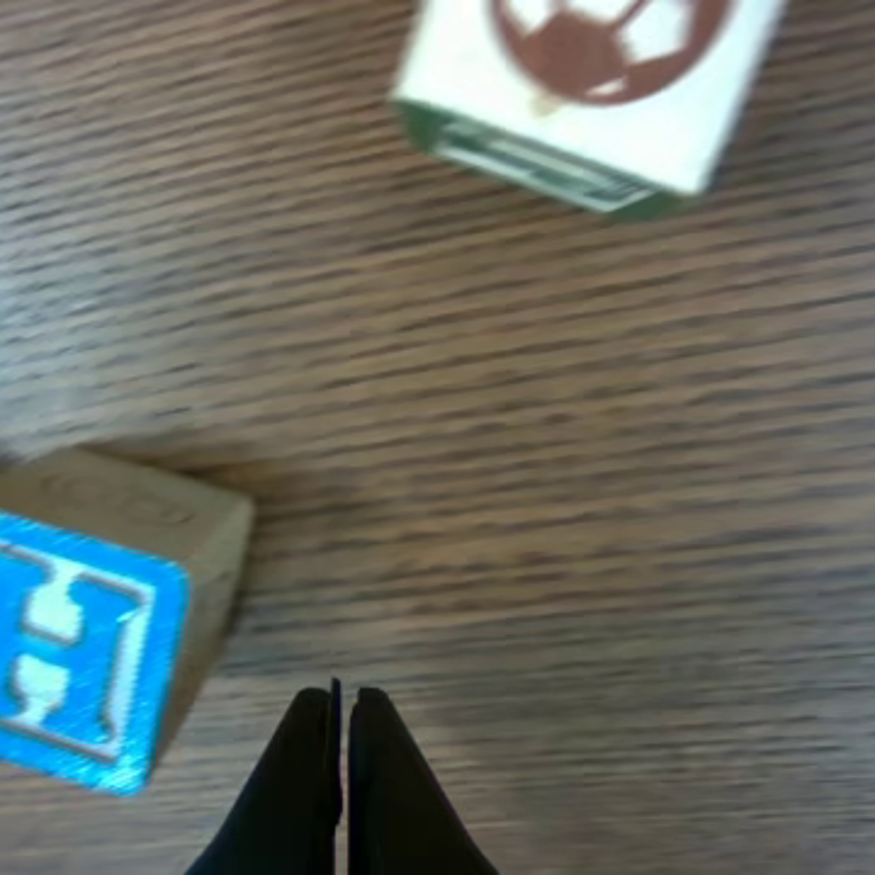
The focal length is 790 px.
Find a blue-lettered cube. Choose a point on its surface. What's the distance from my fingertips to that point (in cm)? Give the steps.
Where the fingertips would meet: pixel (340, 725), depth ≈ 9.5 cm
Blue-lettered cube: pixel (88, 548), depth ≈ 8.5 cm
Ahead = object depth - fingertip depth = 8.5 - 9.5 = -1.0 cm
Right of the fingertips ≈ -2.7 cm
Down from the fingertips ≈ -2.3 cm
Distance = √(ahead² + right² + down²) = √((-1.0)² + (-2.7)² + (-2.3)²) = 3.7 cm
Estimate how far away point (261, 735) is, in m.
0.12
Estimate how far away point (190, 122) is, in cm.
10.3
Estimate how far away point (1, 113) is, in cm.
10.6
